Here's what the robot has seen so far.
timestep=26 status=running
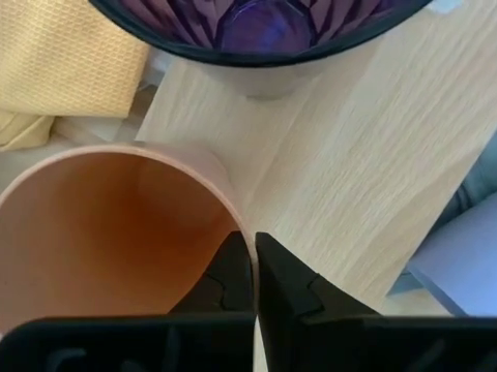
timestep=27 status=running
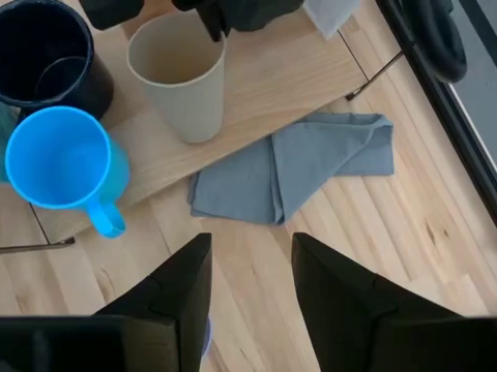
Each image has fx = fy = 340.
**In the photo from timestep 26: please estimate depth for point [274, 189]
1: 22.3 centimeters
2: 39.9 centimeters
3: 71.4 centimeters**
1

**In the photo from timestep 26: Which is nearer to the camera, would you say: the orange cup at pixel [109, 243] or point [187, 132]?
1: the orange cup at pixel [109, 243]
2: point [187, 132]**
1

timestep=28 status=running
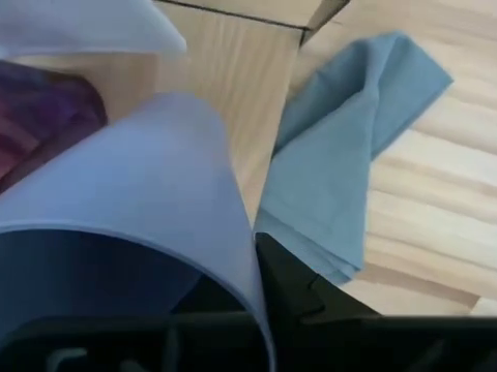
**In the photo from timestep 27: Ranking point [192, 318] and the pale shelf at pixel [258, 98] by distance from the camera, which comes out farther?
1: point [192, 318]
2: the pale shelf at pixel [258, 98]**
2

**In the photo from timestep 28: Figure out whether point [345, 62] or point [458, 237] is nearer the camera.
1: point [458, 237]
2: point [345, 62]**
2

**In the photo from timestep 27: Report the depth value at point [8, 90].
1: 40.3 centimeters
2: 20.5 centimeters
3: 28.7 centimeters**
3

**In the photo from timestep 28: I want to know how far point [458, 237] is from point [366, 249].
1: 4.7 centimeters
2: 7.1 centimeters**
2

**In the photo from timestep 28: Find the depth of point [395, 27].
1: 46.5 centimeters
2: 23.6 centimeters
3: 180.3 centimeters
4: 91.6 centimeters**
2

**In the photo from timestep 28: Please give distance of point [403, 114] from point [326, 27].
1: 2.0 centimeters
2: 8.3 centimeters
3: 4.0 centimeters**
2

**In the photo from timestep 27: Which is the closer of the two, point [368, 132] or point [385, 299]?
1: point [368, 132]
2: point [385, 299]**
2

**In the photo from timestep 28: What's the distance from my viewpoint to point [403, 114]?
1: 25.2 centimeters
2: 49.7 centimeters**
1

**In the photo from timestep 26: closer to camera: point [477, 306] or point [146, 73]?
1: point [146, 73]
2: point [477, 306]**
2

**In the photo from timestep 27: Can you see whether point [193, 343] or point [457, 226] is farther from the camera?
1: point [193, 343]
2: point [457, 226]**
2

